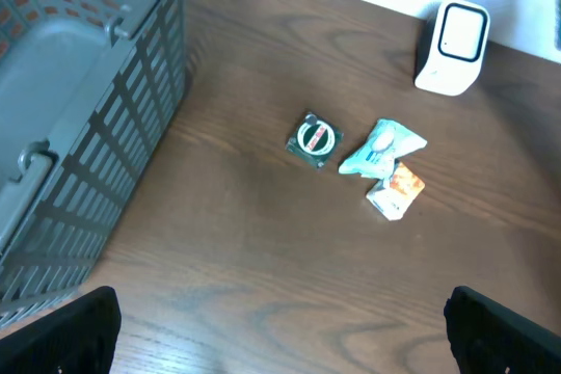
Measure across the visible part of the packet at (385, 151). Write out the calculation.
True size ≈ 9.8 cm
Opposite edges: (364, 177), (406, 127)
Size in the image = √((406 - 364)² + (177 - 127)²) = 65 px
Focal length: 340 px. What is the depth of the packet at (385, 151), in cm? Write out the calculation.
Depth = focal length · true size / size in the image = 340 · 9.8 / 65 = 51.3 cm
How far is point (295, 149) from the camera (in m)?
0.494
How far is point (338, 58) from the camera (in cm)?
56.5
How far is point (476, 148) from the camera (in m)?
0.559
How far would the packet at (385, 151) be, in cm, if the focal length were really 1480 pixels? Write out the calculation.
Depth = focal length · true size / size in the image = 1480 · 9.8 / 65 = 223.1 cm
